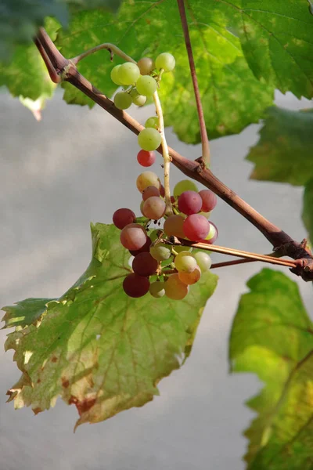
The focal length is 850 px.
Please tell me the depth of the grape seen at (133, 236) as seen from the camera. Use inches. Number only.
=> 17.7
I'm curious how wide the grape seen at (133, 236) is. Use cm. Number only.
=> 1.4
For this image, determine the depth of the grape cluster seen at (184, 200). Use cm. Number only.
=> 45.0
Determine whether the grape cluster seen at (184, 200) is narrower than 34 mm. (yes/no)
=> no
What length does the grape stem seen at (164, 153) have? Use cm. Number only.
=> 6.8
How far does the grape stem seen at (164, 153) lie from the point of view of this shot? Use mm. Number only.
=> 463
